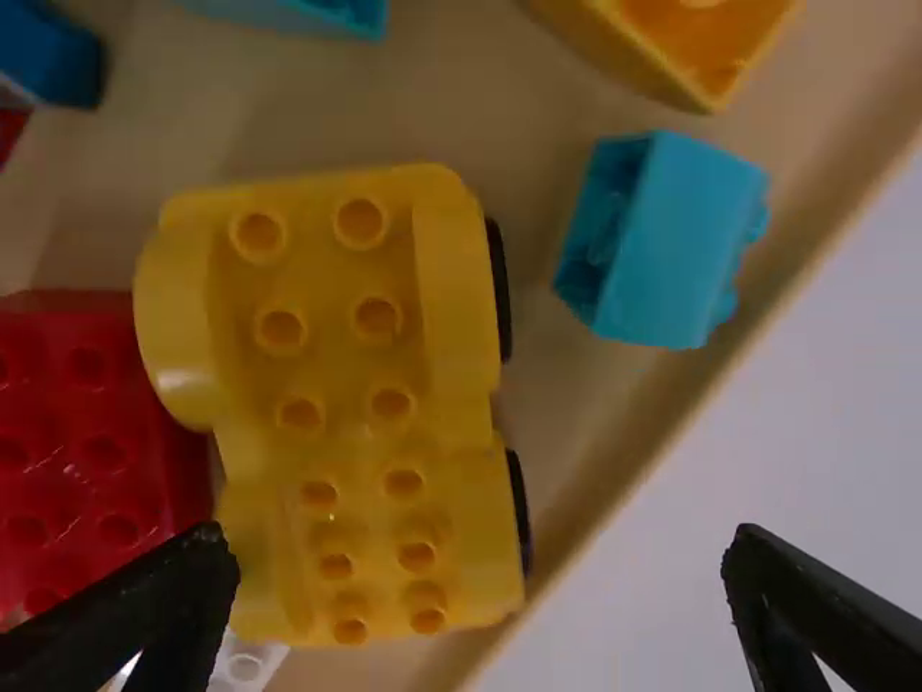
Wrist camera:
the white block at pixel column 248, row 666 depth from viewpoint ... 13.7 centimeters
true width of the teal block at pixel column 670, row 238 ... 3.4 centimeters
depth of the teal block at pixel column 670, row 238 ... 8.7 centimeters
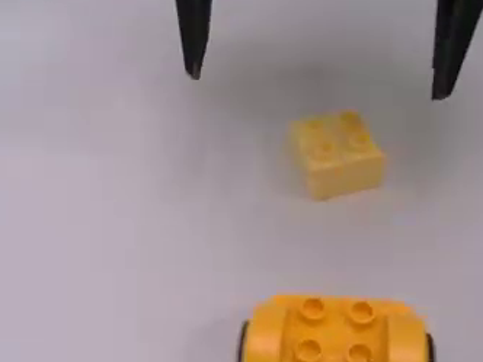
the small yellow block depth from viewpoint ... 25.1 centimeters
true width of the small yellow block ... 3.5 centimeters
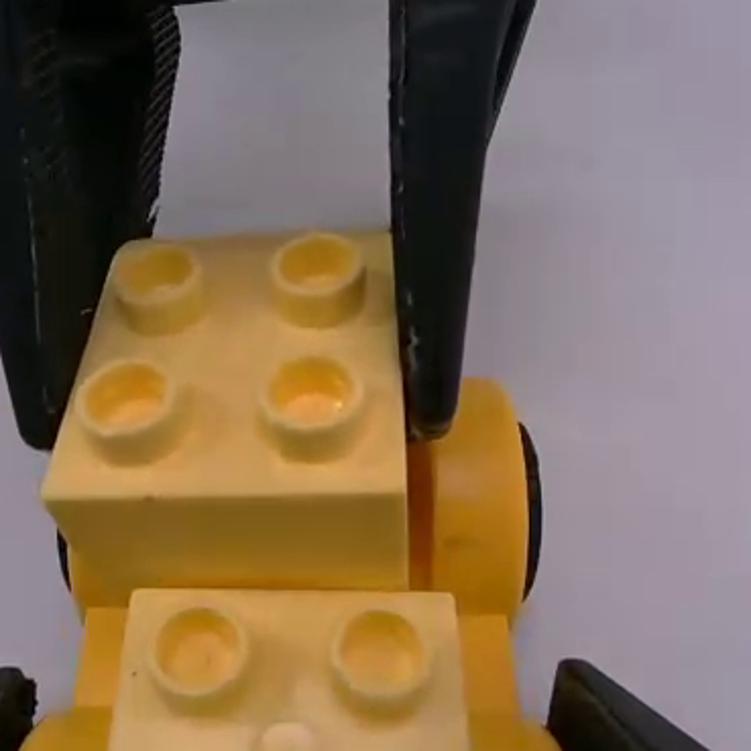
the brick depth from viewpoint ... 7.2 centimeters
true width of the brick ... 3.2 centimeters
